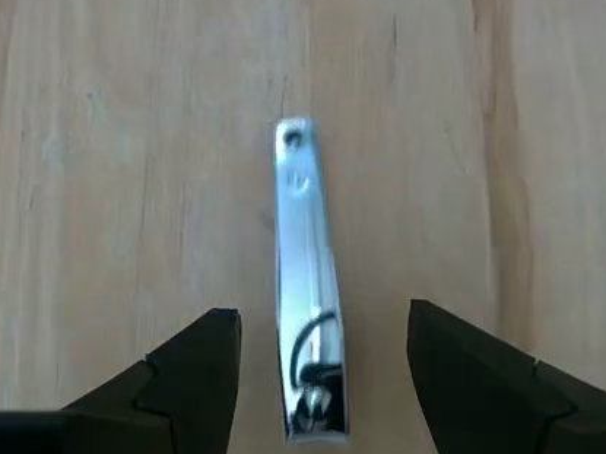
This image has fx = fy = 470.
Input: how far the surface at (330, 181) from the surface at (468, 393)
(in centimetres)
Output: 7.7cm
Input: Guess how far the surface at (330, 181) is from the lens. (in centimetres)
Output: 14.1cm
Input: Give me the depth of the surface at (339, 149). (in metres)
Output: 0.143m
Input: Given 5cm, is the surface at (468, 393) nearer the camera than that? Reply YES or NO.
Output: NO
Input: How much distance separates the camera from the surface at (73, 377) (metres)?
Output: 0.130m
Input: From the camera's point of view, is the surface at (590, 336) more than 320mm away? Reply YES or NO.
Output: NO
